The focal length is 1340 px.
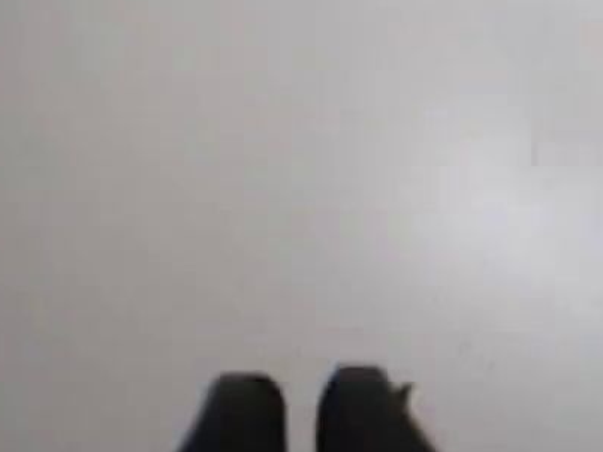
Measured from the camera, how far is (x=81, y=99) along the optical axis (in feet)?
1.583

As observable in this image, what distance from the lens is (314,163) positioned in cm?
47.6

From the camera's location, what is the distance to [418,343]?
1.472 feet

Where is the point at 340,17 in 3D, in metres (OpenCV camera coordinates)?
(0.015, -0.078, 0.502)

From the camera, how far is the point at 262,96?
48.6 centimetres

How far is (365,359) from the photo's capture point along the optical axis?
1.460 feet

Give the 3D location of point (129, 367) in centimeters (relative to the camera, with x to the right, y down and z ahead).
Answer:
(-5.6, 4.6, 44.0)

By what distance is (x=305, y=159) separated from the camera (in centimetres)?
47.6

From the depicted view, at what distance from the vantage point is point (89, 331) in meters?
0.444

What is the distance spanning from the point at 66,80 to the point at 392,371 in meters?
0.158

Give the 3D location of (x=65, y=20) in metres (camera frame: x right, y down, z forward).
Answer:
(-0.088, -0.077, 0.496)

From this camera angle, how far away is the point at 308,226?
0.465 meters

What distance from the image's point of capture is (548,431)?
438mm

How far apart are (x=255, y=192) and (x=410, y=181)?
0.055m

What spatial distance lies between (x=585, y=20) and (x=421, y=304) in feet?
0.439
